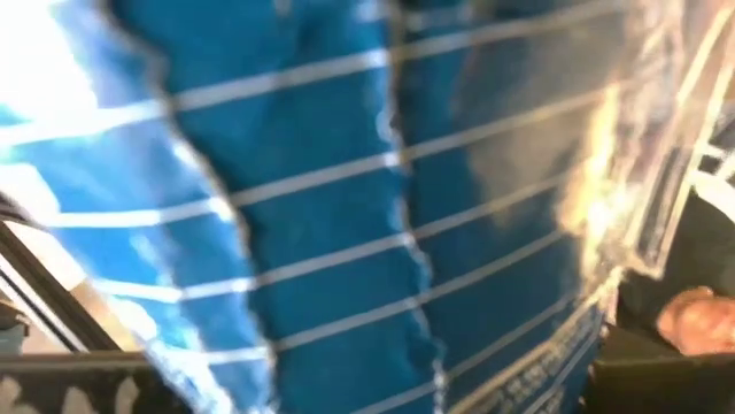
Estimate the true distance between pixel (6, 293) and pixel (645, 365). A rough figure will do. ~15 inches
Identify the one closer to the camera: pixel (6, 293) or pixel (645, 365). Pixel (645, 365) is the nearer one.
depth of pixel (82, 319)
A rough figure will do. The camera is 12 inches from pixel (82, 319).
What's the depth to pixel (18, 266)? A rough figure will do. I'd say 11 inches.
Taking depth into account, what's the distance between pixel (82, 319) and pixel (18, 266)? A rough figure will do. Straight line: 2 inches.
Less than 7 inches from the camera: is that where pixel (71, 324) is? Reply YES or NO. NO
